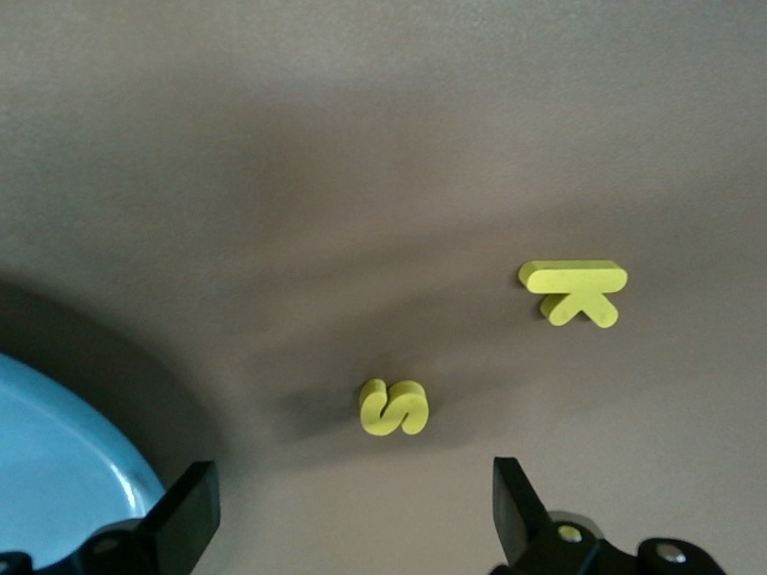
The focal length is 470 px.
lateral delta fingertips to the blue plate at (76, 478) 101 millimeters left
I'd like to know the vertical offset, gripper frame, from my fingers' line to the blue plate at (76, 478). 4 millimeters down
